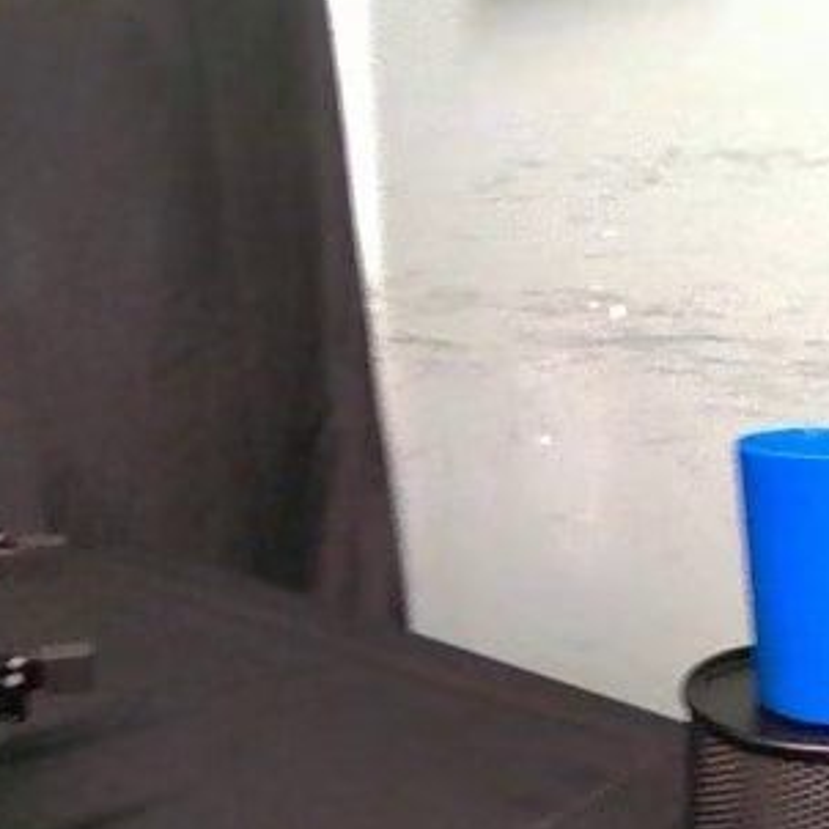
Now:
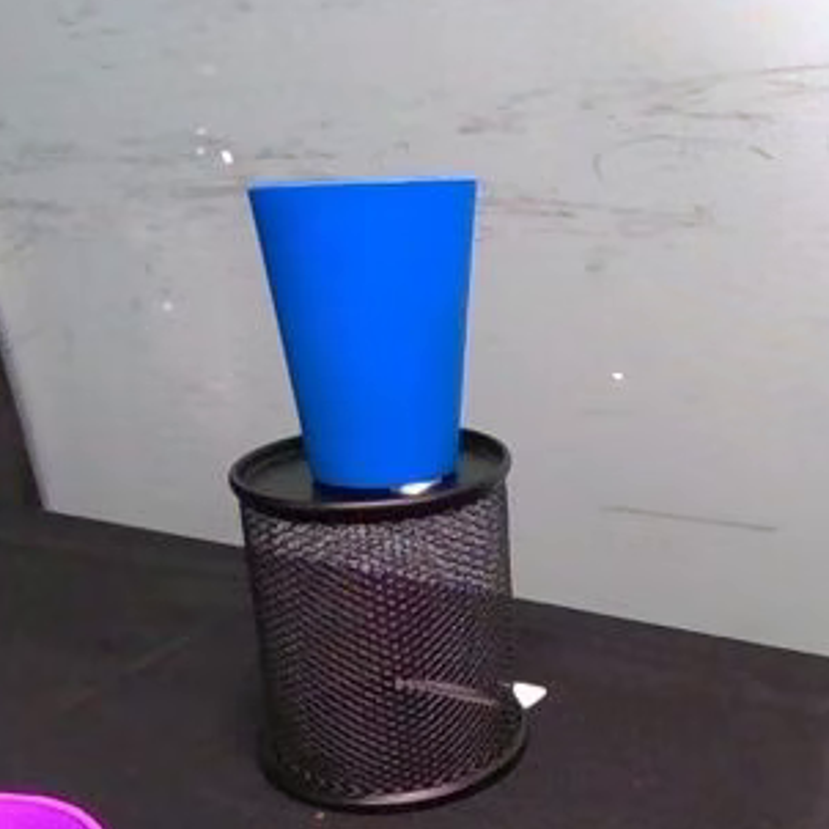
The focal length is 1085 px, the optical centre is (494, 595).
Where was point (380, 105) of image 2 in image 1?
[775, 273]
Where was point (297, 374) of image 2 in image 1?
[761, 615]
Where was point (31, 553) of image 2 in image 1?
[435, 688]
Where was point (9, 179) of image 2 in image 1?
[415, 319]
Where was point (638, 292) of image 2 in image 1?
out of view
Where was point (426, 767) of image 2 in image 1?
out of view
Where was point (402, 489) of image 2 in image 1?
out of view
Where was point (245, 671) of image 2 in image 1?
out of view
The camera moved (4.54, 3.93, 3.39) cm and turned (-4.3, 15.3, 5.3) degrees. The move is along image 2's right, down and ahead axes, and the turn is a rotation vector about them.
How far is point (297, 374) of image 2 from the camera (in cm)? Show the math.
Same point in image 1: (761, 615)
Lens distortion: small
With the camera's turn undone = (761, 615) rotated by (4.3, -15.3, -5.3) degrees = (464, 523)
Disparity in x = 464 - 297 = 167 px
Pixels from centre = 464 - 494 = -30 px
Depth = (focal length · move right - pixels from centre · move ahead) / disparity = (1085 · 4.54 - (-30) · 3.39) / 167 = (4925.9 - (-101.7)) / 167 = 5027.6 / 167 = 30.1 cm
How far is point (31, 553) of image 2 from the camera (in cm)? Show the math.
Same point in image 1: (435, 688)
Lens distortion: small
With the camera's turn undone = (435, 688) rotated by (4.3, -15.3, -5.3) degrees = (140, 628)
Disparity in x = 140 - 31 = 109 px
Pixels from centre = 140 - 494 = -354 px
Depth = (focal length · move right - pixels from centre · move ahead) / disparity = (1085 · 4.54 - (-354) · 3.39) / 109 = (4925.9 - (-1200.06)) / 109 = 6125.96 / 109 = 56.2 cm
